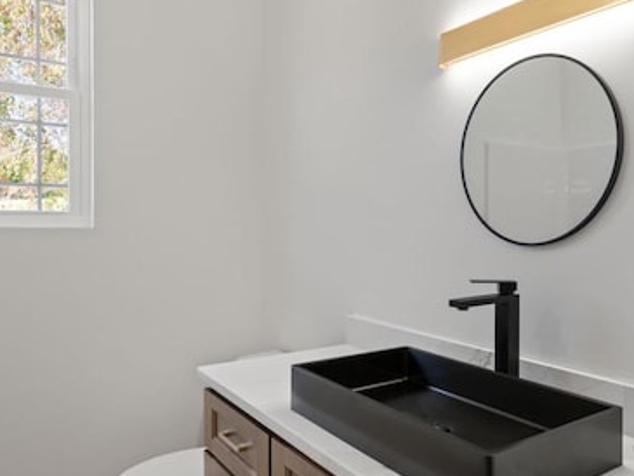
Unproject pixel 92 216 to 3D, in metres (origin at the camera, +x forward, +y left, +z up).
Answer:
(2.48, 0.94, 0.09)

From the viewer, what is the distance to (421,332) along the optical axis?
1.82 metres

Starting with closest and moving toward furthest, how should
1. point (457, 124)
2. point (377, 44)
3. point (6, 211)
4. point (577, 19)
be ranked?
point (577, 19), point (457, 124), point (377, 44), point (6, 211)

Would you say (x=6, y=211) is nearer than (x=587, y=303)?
No

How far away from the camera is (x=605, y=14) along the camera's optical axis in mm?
1254

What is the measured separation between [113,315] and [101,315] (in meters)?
0.05

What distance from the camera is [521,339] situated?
1.47 m

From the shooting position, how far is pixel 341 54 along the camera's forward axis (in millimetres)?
2191

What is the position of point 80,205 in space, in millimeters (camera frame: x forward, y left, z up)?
(2532, 1008, 141)

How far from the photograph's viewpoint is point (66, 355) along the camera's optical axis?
8.02 feet

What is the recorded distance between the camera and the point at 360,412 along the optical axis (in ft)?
3.77

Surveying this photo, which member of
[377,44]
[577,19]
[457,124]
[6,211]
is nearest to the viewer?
[577,19]

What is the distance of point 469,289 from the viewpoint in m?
1.64

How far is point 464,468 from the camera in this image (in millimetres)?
893

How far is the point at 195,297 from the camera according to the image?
2.72m

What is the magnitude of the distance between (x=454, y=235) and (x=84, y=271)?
5.25 ft

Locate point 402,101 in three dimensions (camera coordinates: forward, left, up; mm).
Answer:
(1870, -290, 459)

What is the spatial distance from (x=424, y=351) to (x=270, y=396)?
454 millimetres

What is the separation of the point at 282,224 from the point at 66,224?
904mm

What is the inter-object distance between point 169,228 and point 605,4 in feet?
6.62

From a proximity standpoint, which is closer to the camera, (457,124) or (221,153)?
(457,124)

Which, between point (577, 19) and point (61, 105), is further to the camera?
point (61, 105)

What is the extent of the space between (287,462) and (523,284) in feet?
2.45
